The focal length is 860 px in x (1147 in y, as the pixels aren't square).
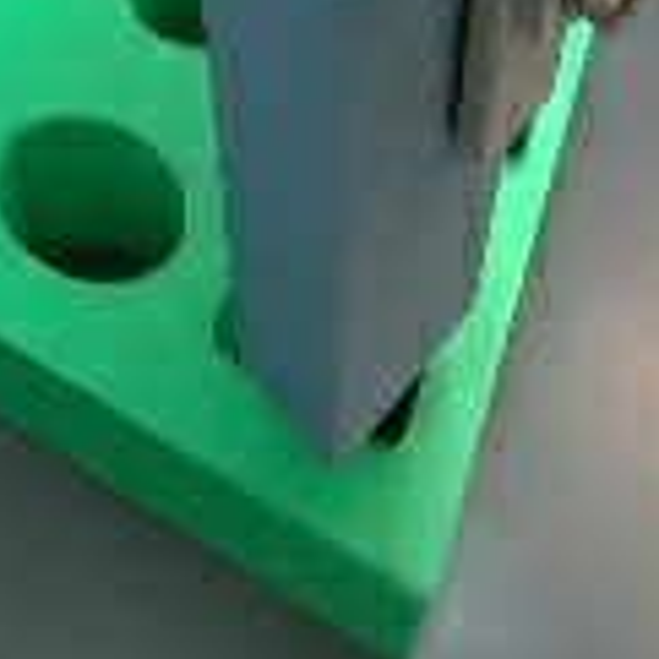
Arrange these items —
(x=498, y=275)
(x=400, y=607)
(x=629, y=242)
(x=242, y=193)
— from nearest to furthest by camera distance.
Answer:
(x=242, y=193), (x=400, y=607), (x=498, y=275), (x=629, y=242)

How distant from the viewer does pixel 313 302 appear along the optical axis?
0.473 ft

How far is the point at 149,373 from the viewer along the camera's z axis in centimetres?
21.4

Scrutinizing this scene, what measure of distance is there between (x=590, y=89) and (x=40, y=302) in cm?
21.1

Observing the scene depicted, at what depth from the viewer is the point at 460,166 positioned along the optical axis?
147 millimetres

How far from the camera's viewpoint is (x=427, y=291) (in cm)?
16.4

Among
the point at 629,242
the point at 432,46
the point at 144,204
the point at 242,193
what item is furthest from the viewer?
the point at 629,242

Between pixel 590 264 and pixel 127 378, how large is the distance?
0.529ft

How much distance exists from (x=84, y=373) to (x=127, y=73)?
0.074 m

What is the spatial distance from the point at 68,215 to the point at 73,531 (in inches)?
2.90

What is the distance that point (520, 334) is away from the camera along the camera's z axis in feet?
0.915

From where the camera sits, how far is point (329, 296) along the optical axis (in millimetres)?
140

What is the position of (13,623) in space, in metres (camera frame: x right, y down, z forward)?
(-0.085, 0.059, 0.239)

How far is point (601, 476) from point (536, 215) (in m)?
0.066

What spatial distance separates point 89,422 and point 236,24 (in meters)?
0.126

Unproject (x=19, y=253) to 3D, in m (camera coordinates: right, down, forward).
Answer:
(-0.081, -0.015, 0.225)

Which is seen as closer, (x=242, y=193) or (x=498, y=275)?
(x=242, y=193)

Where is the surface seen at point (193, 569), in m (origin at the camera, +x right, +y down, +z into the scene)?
(-0.038, 0.049, 0.246)

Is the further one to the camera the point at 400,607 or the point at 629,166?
the point at 629,166

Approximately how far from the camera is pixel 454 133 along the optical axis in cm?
13.8

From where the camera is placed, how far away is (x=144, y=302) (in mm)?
221

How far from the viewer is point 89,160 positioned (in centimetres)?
25.5

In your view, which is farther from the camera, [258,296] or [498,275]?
[498,275]
